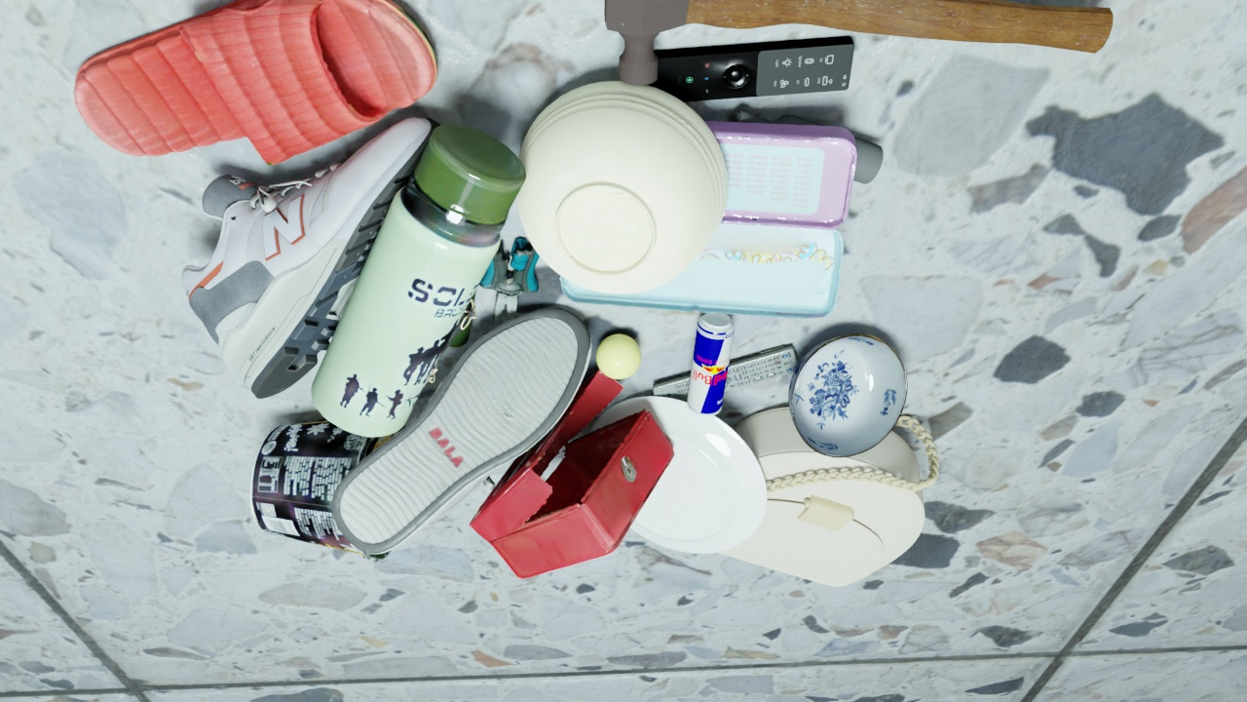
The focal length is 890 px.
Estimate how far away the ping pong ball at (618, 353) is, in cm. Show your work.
Opposite edges: (618, 333), (618, 380)
True span across the line of sight ≈ 4.2 cm
Apparent span = 380 - 333 = 47 px
Distance = focal length · true span / apparent span = 890 · 4.2 / 47 = 79.5 cm
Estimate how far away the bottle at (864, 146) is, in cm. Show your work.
Opposite edges: (739, 105), (878, 173)
True span across the line of sight ≈ 11.2 cm
Apparent span = √((878 - 739)² + (173 - 105)²) = 155 px
Distance = focal length · true span / apparent span = 890 · 11.2 / 155 = 64.3 cm
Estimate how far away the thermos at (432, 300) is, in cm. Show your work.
Opposite edges: (490, 136), (342, 430)
True span across the line of sight ≈ 23.0 cm
Apparent span = √((490 - 342)² + (430 - 136)²) = 329 px
Distance = focal length · true span / apparent span = 890 · 23.0 / 329 = 62.2 cm
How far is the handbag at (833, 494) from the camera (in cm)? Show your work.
Opposite edges: (741, 437), (931, 438)
True span across the line of sight ≈ 19.6 cm
Apparent span = √((931 - 741)² + (438 - 437)²) = 190 px
Distance = focal length · true span / apparent span = 890 · 19.6 / 190 = 91.8 cm
